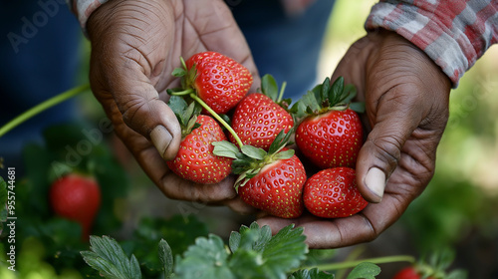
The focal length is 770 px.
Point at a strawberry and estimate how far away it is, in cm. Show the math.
Location: (329, 126)
Edges: (326, 79), (333, 166)
Span in the image = sqrt((333 - 326)^2 + (166 - 79)^2) = 87 px
Physical span: about 4.7 cm
Depth = focal length * physical span / span in the image = 770 * 4.7 / 87 = 41.6 cm
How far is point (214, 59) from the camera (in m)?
0.418
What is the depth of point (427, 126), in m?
0.422
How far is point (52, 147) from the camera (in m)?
0.495
